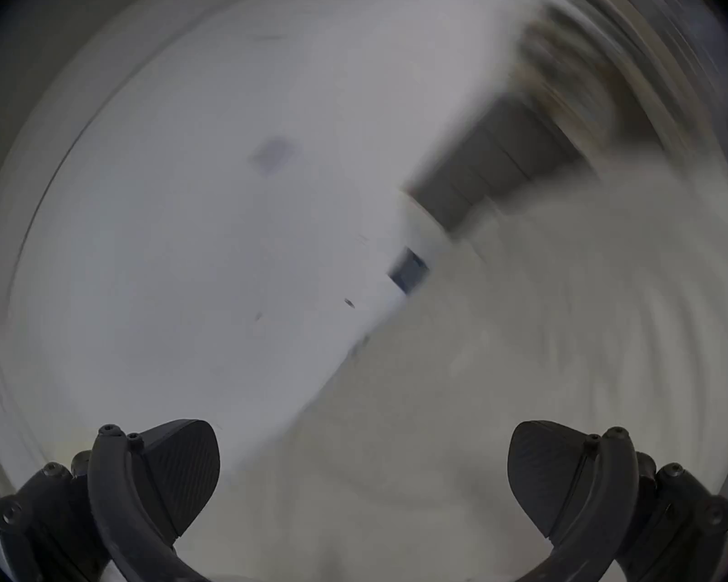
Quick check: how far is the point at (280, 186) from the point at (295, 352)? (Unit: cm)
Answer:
82.3 cm.
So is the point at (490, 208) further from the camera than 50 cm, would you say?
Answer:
Yes.
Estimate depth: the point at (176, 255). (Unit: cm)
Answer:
111.1 cm.
